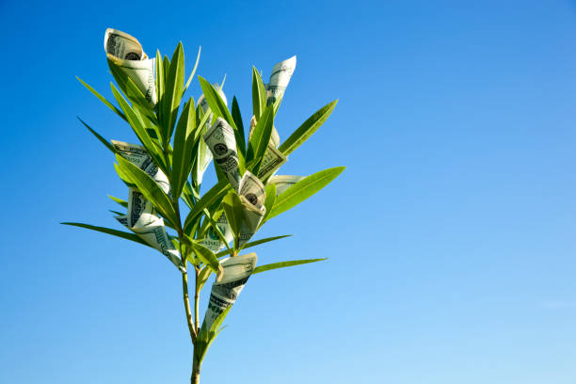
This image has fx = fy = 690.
> Across, is the bill rolled in leaf seen at (132,61) bigger than 0.1 m? True or false?
false
> Grasp planning: width of the narrow pointed leaf seen at (184,148)?
Best guess: 0.024 m.
> Need the narrow pointed leaf seen at (184,148)'s length.
Approximately 0.119 m.
> Width of the green leaf seen at (172,93) please.
I'd put it at 0.021 m.
> Can u tell how long the green leaf seen at (172,93) is
I'd say 0.129 m.
> Distance of the narrow pointed leaf seen at (184,148) relative to the plant stem seen at (187,306)?
Roughly 0.191 m.
